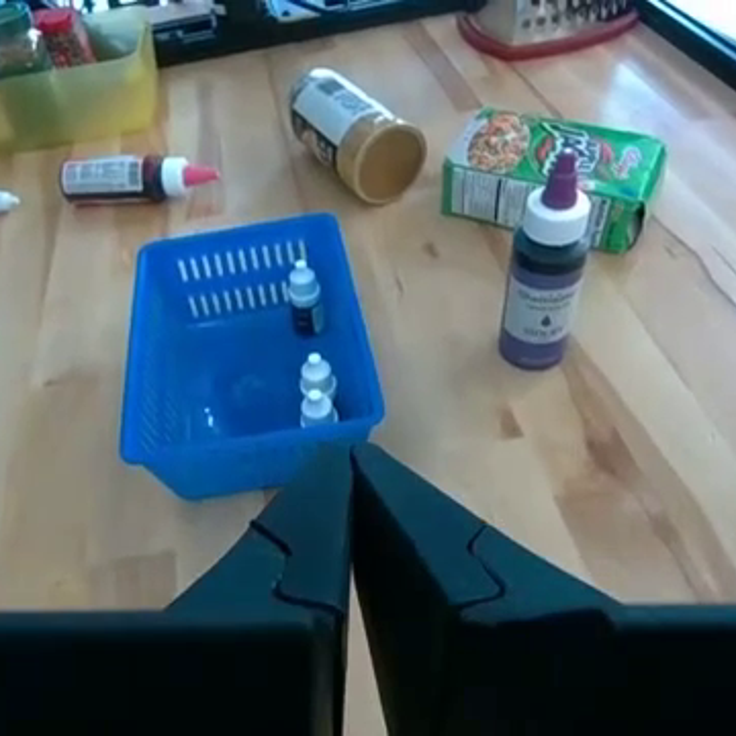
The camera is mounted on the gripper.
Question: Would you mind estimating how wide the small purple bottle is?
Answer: ~33 mm

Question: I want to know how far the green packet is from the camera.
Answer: ~424 mm

